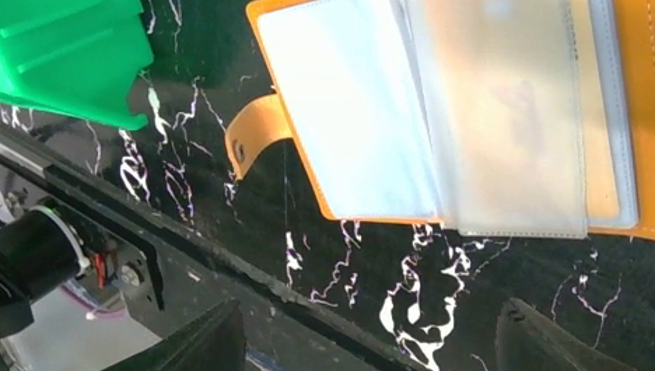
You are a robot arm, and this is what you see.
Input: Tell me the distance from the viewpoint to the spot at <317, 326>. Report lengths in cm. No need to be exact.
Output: 37 centimeters.
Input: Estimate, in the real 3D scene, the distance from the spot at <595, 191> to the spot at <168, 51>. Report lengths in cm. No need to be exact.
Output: 22 centimeters.
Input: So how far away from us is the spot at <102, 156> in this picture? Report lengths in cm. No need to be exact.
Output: 42 centimeters.
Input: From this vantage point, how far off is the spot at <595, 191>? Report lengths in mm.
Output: 194 millimeters.
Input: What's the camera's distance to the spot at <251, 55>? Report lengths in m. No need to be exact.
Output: 0.28 meters.
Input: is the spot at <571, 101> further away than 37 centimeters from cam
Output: Nope.
